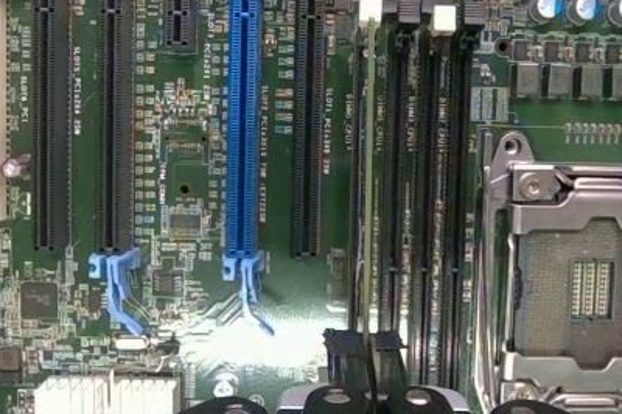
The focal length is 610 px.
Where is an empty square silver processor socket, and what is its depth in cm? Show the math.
Position in the image: (597, 276)
Edges: (593, 413), (600, 165)
Size in the image = sqrt((600 - 593)^2 + (413 - 165)^2) = 248 px
Actual size ≈ 8.2 cm
Depth = focal length * actual size / size in the image = 610 * 8.2 / 248 = 20.2 cm
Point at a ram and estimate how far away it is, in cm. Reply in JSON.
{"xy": [369, 184], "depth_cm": 19.9}
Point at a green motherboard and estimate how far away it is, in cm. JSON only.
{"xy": [187, 168], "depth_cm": 19.9}
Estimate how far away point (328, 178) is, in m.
0.20
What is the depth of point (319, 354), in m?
0.20
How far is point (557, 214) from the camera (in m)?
0.20
